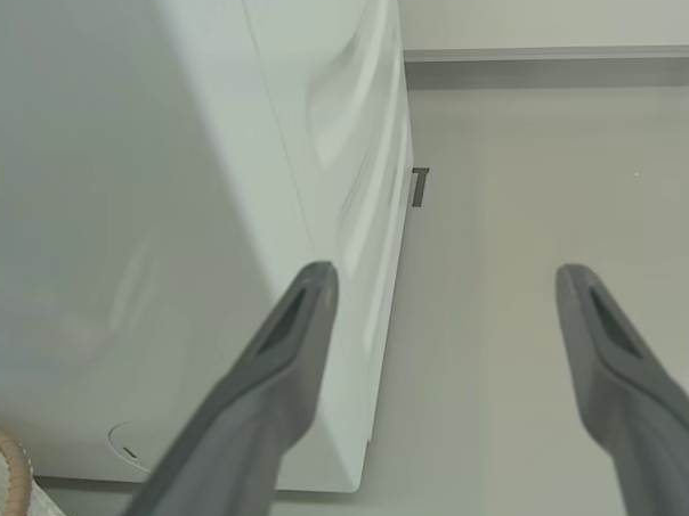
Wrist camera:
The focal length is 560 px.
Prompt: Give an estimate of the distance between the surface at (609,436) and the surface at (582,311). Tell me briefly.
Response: Approximately 2.1 centimeters.

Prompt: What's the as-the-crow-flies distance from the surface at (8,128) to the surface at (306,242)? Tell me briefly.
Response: About 13.9 centimeters.

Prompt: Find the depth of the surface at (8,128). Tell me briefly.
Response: Somewhere near 21.5 centimeters.

